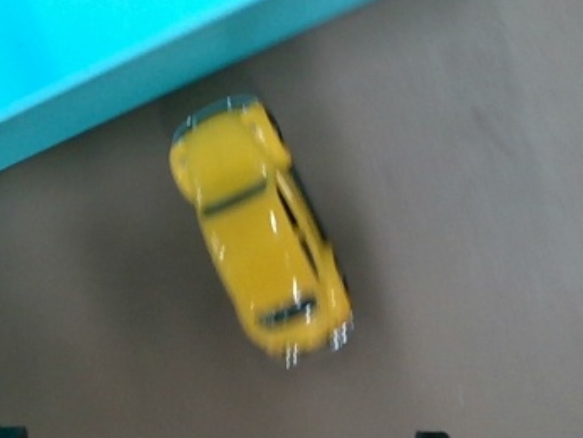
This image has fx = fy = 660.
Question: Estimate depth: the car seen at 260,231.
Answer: I'd estimate 25.8 cm.

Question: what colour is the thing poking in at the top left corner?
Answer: It's a bright turquoise blue.

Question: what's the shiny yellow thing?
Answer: a toy car

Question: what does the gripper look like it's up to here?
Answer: It looks like it's lining up over a toy car to pick it up.

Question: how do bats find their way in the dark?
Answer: Most of them use echolocation, making calls and listening for the echoes.

